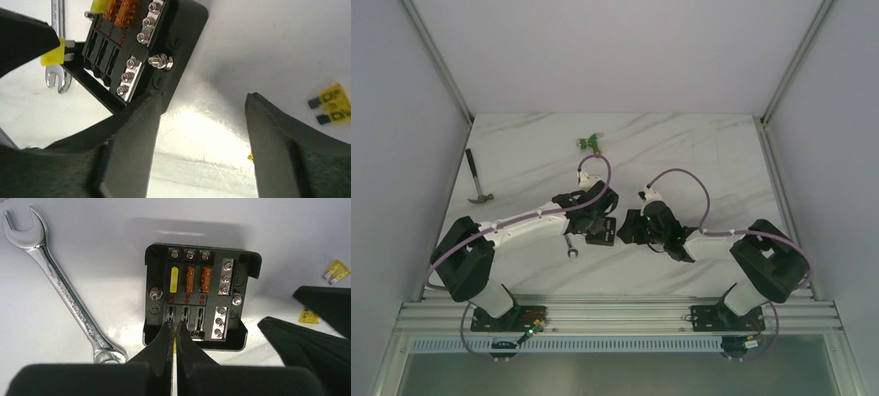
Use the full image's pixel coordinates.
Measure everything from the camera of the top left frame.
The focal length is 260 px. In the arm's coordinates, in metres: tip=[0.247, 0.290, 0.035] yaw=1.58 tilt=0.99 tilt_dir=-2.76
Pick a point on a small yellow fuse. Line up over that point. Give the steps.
Small yellow fuse: pixel (52, 52)
Where the gripper would land: (215, 94)
Error right in the image ≈ -0.084 m
Error up in the image ≈ 0.027 m
Image right, in the arm's axes = (cos(yaw), sin(yaw)) = (cos(1.58), sin(1.58)) = (-0.009, 1.000)
Image up, in the arm's axes = (-sin(yaw), cos(yaw)) = (-1.000, -0.009)
Move = error right × image right + error up × image up = -0.084 × (-0.009, 1.000) + 0.027 × (-1.000, -0.009) = (-0.026, -0.084) m
New position = tip + move = (0.247, 0.290) + (-0.026, -0.084) = (0.221, 0.206) m
Length of the move = √((-0.026)² + (-0.084)²) = 0.088 m
Lined up to begin with (within 0.02 m)? 0.088 ≥ 0.02, so no
